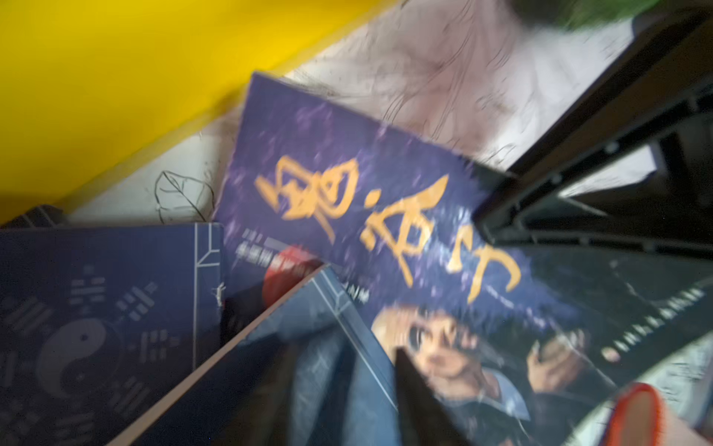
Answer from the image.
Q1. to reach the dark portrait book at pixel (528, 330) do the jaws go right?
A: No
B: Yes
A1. B: Yes

